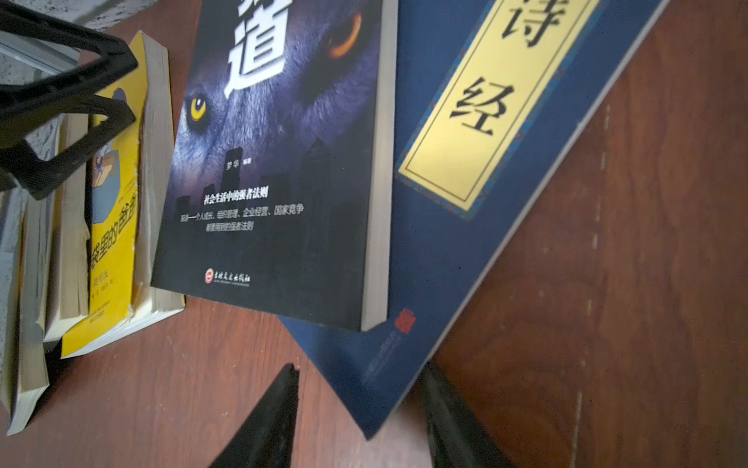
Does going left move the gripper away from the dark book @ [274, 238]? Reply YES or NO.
NO.
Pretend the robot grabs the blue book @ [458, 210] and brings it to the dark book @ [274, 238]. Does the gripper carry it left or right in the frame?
Left.
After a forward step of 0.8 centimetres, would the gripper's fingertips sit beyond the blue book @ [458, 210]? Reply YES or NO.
NO.
